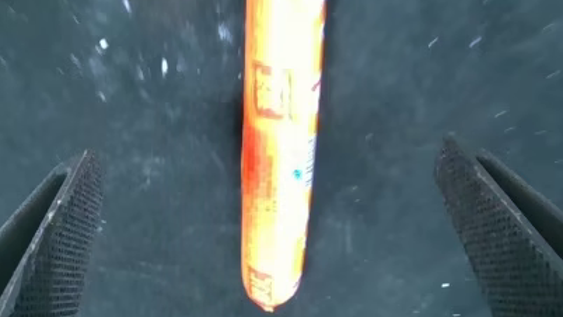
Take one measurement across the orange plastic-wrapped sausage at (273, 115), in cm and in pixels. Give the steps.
Actual size ≈ 2.8 cm
Edge pixels: (244, 115), (317, 117)
Size in the image = √((317 − 244)² + (117 − 115)²) = 73 px
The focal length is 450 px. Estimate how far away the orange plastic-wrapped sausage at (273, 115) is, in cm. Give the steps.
Distance from the camera = focal length × actual size / size in the image = 450 × 2.8 / 73 = 17.3 cm
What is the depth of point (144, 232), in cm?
21.7
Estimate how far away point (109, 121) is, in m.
0.20
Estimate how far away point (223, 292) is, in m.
0.23
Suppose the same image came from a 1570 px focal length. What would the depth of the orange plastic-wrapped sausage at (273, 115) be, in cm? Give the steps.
Distance from the camera = focal length × actual size / size in the image = 1570 × 2.8 / 73 = 60.2 cm
